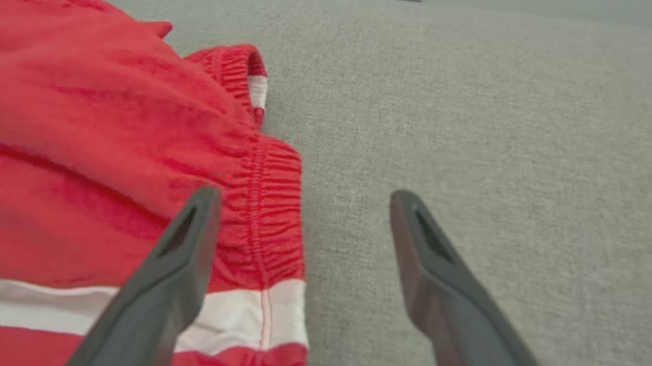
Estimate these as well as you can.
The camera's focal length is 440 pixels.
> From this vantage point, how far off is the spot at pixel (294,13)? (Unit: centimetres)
It's roughly 32.4 cm from the lens.
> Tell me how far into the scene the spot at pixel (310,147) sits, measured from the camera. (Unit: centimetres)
About 22.0 cm from the camera.
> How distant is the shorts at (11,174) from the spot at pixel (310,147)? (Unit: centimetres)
Best guess: 12.7 cm.
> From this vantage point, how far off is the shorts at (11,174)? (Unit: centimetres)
Its depth is about 14.2 cm.
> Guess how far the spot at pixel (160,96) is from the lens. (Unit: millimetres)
About 146 mm.
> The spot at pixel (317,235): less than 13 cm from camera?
nope
